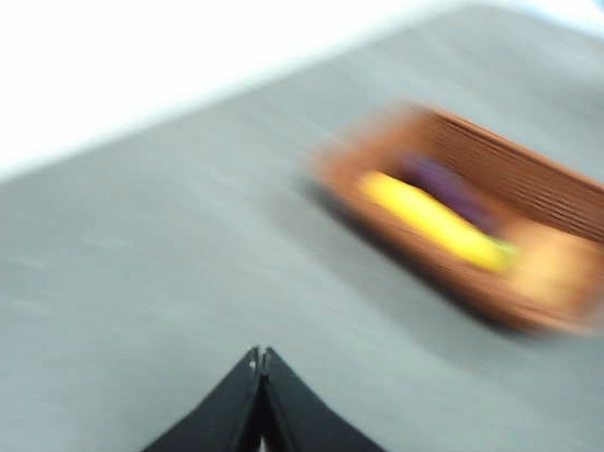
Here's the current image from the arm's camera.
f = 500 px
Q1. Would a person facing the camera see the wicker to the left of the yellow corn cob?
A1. yes

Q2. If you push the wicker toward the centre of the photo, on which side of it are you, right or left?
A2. right

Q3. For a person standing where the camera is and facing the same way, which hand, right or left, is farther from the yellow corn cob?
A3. left

